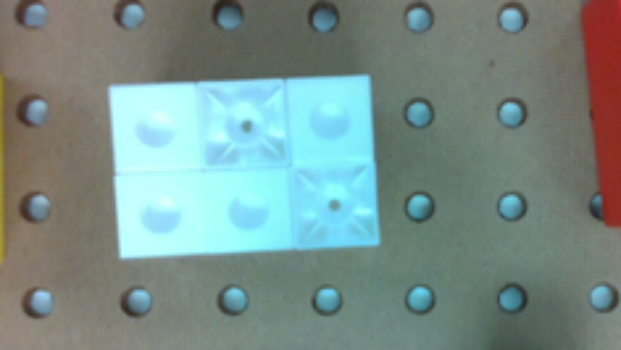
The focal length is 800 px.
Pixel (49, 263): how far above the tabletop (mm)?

0 mm.

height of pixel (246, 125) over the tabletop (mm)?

36 mm.

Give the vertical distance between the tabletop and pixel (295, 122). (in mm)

37 mm.

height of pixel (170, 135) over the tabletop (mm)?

38 mm.

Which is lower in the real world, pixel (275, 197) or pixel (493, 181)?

Pixel (493, 181).

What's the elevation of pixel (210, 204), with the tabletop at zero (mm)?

38 mm.

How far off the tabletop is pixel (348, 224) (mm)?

36 mm.

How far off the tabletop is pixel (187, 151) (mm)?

38 mm.

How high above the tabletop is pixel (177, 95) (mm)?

38 mm.

